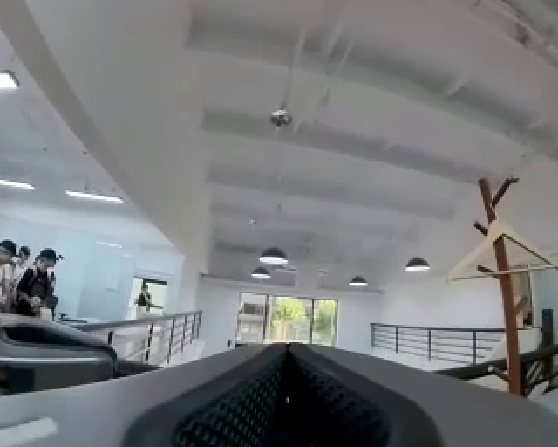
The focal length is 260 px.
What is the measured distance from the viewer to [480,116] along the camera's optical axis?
261.5cm

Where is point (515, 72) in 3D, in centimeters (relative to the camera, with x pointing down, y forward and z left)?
(-156.5, 193.3, -248.1)

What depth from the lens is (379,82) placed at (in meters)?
2.426

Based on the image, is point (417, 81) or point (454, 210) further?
point (454, 210)

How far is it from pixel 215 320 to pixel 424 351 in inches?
224.25

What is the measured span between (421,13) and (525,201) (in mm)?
4032

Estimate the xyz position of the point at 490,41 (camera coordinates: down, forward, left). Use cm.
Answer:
(-168.1, 171.3, -196.7)

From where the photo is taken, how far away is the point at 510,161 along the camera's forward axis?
11.168 ft

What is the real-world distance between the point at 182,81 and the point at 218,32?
70.5 centimetres

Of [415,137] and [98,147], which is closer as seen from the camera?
[98,147]

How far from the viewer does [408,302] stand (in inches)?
261.32

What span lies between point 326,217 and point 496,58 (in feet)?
14.326

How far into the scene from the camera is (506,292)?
578mm

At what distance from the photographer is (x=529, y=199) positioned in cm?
356.9

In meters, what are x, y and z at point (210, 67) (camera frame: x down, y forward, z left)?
(-1.677, 2.538, 0.757)

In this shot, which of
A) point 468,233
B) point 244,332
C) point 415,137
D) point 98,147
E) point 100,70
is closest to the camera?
point 100,70

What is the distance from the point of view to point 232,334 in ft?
23.826

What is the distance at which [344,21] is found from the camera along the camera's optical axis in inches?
74.73

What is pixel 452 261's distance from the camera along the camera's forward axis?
17.485 ft

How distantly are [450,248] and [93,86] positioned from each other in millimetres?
6661

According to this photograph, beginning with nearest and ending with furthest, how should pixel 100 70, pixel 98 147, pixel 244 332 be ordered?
pixel 100 70 < pixel 98 147 < pixel 244 332

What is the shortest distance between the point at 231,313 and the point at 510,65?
787.3 cm

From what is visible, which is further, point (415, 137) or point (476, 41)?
point (415, 137)
